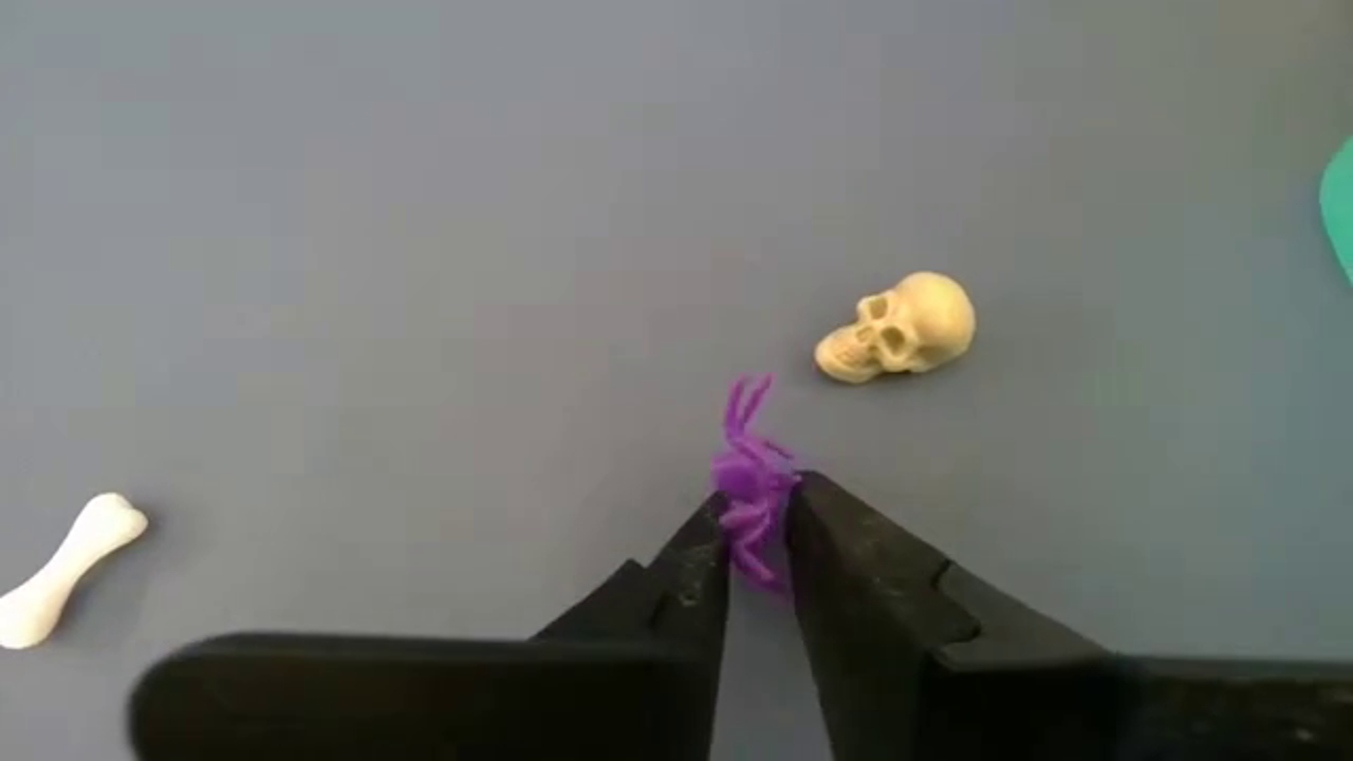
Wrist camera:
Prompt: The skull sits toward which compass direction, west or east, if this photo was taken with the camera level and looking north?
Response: east

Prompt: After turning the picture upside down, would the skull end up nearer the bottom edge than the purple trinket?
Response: yes

